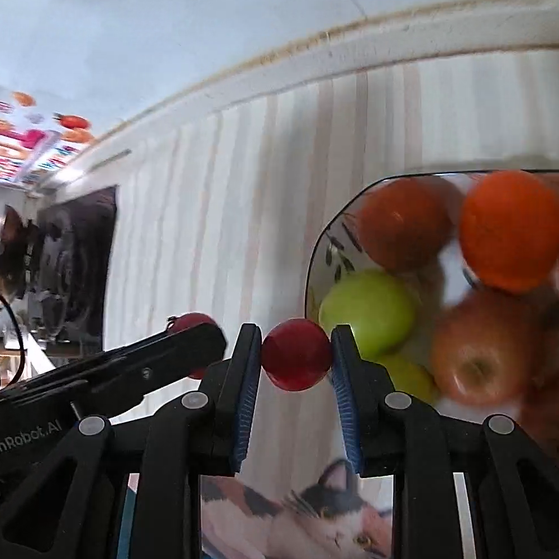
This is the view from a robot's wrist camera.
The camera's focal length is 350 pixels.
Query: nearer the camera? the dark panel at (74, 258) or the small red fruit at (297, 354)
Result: The small red fruit, by the look of it.
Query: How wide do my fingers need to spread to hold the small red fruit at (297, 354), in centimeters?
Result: 2.5cm, roughly.
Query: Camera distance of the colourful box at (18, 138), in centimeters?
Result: It's 47.0cm away.
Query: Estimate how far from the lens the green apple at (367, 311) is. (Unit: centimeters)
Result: About 18.0cm from the camera.
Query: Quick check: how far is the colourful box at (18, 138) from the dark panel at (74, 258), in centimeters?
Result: They're about 26.8cm apart.
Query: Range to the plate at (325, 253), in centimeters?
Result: That's 23.9cm.
